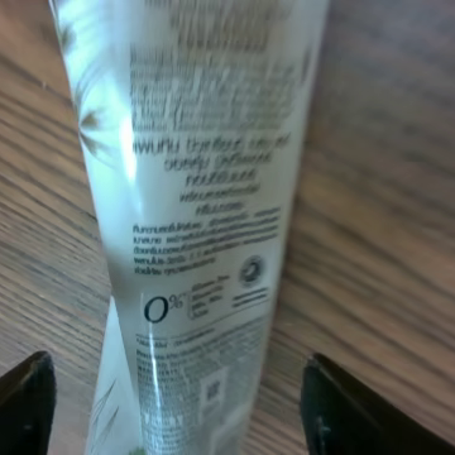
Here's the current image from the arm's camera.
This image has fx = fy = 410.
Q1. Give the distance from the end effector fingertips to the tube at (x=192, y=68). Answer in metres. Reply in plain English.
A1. Right now, the tube at (x=192, y=68) is 0.067 metres from the gripper tips.

